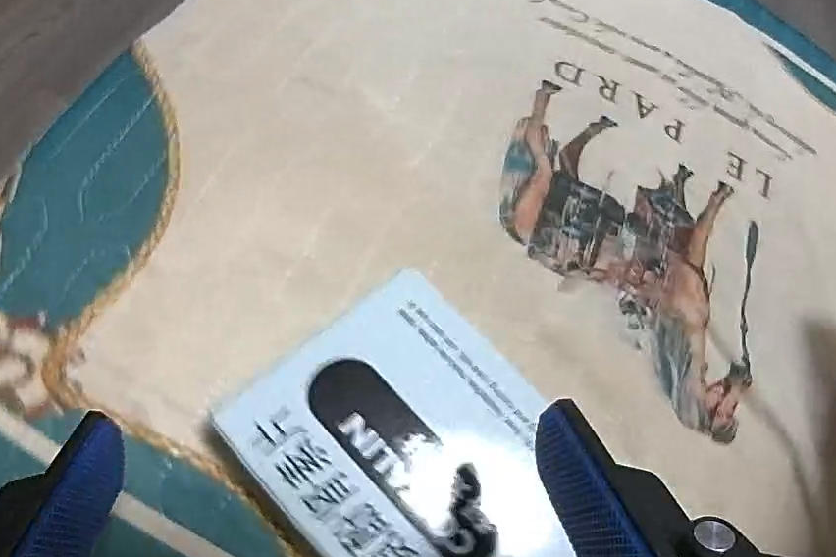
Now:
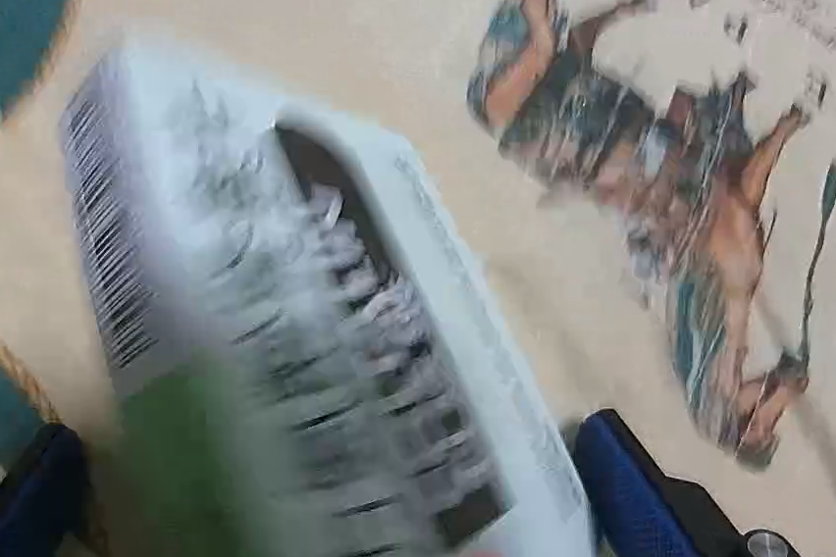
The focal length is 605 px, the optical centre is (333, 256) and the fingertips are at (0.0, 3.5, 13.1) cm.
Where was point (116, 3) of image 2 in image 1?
[214, 152]
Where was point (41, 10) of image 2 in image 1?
[141, 157]
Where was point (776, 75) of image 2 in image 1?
[706, 161]
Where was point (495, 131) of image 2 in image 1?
[523, 241]
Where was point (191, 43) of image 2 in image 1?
[289, 188]
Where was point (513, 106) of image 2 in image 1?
[532, 220]
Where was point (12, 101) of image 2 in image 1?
[139, 244]
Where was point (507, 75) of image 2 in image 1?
[524, 197]
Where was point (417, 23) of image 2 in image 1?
[454, 160]
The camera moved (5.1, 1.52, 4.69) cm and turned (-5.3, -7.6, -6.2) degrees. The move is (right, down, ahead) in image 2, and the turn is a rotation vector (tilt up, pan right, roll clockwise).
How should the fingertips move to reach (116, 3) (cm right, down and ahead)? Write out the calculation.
Same point in image 1: (214, 152)
Lens distortion: too large to triangulate
Depth ≈ 15.2 cm
Right of the camera ≈ -6.1 cm
Down from the camera ≈ -7.1 cm
From the fingertips = (right, down, depth) - fingertips = (-6.1, -7.1, 15.2) - (0.0, 3.5, 13.1) = (-6.1, -10.6, 2.1) cm
Between the fingers? no
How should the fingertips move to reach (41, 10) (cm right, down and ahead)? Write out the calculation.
Same point in image 1: (141, 157)
Lens distortion: too large to triangulate
Depth ≈ 15.3 cm
Right of the camera ≈ -8.6 cm
Down from the camera ≈ -7.3 cm
From the fingertips = (right, down, depth) - fingertips = (-8.6, -7.3, 15.3) - (0.0, 3.5, 13.1) = (-8.6, -10.8, 2.2) cm
Between the fingers? no
